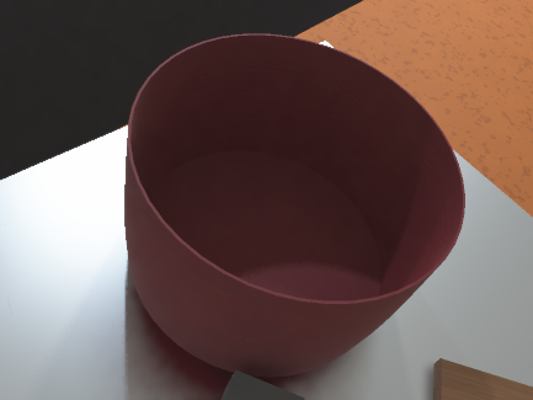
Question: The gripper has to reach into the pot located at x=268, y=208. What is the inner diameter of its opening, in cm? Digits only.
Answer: 24.6

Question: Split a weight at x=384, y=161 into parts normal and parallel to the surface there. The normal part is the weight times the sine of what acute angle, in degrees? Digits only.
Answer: 2

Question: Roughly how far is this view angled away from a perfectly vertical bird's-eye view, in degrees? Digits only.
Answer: 39

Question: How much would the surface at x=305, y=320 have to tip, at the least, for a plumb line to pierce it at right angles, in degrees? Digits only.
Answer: 90

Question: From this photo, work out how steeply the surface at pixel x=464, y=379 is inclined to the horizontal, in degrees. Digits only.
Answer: 0

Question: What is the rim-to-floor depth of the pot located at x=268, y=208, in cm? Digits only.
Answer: 14.2

